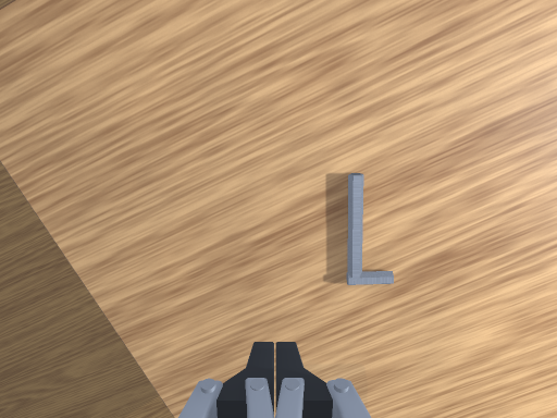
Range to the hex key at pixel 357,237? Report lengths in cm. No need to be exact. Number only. 25
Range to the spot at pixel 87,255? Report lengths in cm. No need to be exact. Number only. 26
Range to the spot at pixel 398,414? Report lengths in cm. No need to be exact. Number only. 30
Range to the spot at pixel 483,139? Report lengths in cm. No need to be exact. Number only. 24
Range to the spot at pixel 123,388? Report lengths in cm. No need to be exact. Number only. 124
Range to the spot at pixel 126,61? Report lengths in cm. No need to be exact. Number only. 23
